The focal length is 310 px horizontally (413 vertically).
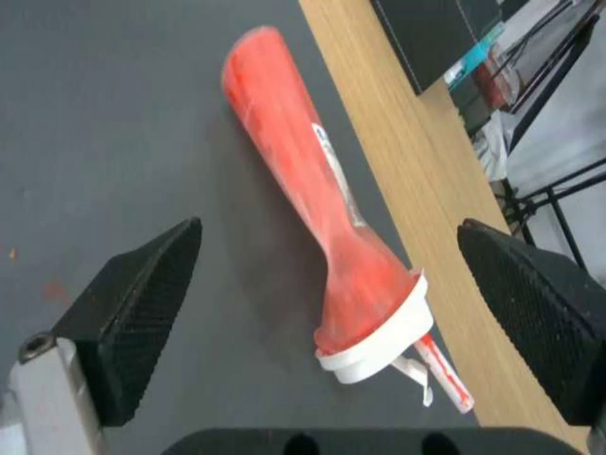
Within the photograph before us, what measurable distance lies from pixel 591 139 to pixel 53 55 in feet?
9.497

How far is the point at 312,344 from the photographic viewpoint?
24.5cm

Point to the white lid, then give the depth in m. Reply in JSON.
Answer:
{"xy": [379, 341], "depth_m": 0.178}

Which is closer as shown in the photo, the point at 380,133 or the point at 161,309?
the point at 161,309

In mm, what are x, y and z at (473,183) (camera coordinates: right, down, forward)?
(264, -51, 475)

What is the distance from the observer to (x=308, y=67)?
0.322 meters

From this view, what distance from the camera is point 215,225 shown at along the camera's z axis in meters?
0.225

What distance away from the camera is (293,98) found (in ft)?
0.701

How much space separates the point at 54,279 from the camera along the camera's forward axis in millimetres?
167

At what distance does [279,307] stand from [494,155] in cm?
182.3

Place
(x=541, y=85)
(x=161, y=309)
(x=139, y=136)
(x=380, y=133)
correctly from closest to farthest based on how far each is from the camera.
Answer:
1. (x=161, y=309)
2. (x=139, y=136)
3. (x=380, y=133)
4. (x=541, y=85)

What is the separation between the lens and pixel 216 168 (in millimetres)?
236

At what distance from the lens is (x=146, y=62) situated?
0.226 meters

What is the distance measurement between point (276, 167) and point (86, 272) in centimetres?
12.2

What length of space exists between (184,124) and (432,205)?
0.305 m

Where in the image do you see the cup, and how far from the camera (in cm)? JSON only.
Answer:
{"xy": [316, 208], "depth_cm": 19.4}

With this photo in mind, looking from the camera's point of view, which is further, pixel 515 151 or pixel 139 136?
pixel 515 151

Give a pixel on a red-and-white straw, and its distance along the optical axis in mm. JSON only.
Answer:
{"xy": [445, 373], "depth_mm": 202}

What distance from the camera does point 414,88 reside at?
17.04 inches

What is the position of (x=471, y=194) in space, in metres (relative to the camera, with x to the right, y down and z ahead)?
(0.255, -0.036, 0.463)
